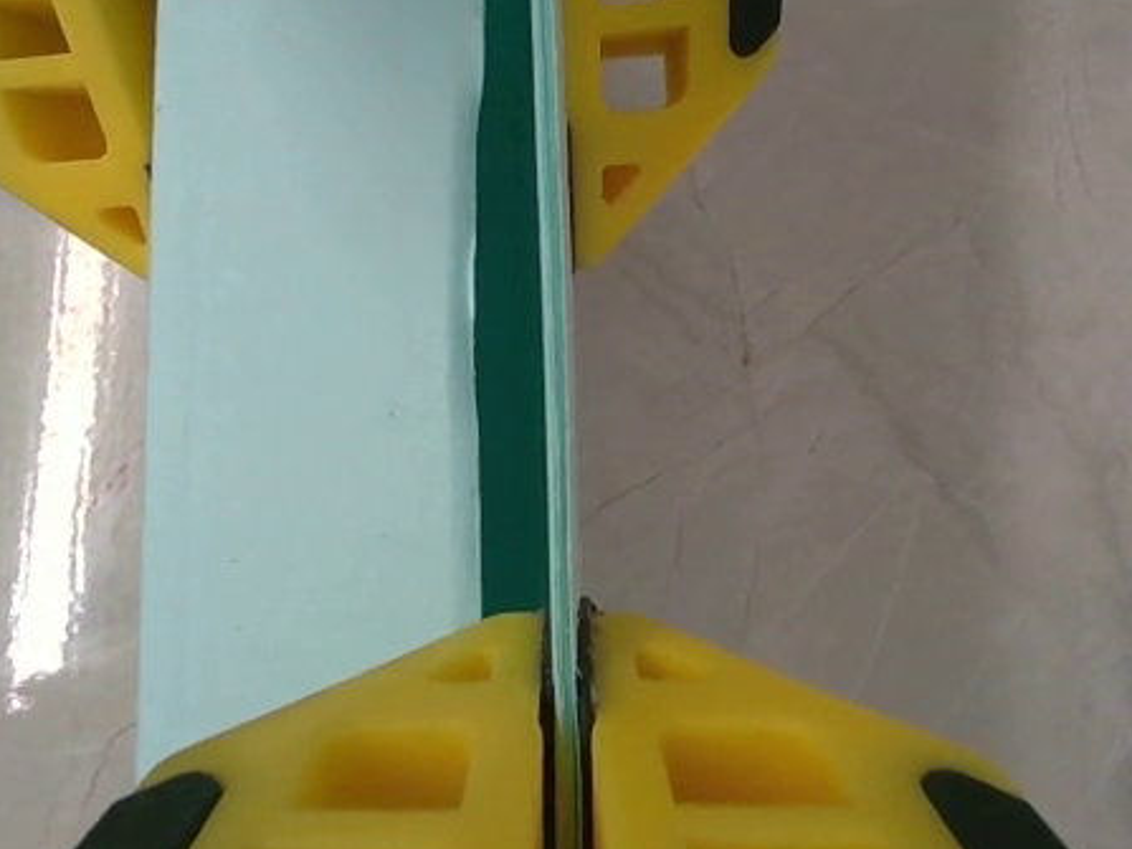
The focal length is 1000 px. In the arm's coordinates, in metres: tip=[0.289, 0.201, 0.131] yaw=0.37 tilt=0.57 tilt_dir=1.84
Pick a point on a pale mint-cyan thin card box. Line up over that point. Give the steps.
Pale mint-cyan thin card box: at (312, 318)
Where the gripper would land: (532, 520)
Gap right in the image ≈ -0.027 m
Gap up in the image ≈ 0.035 m
Image right, in the arm's axes = (cos(yaw), sin(yaw)) = (cos(0.37), sin(0.37)) = (0.932, 0.362)
Image up, in the arm's axes = (-sin(yaw), cos(yaw)) = (-0.362, 0.932)
Move = gap right × image right + gap up × image up = -0.027 × (0.932, 0.362) + 0.035 × (-0.362, 0.932) = (-0.038, 0.023) m
New position = tip + move = (0.289, 0.201) + (-0.038, 0.023) = (0.251, 0.224) m
Distance to move = √((-0.038)² + 0.023²) = 0.044 m
Lined up to begin with (within 0.02 m)? 0.044 ≥ 0.02, so no
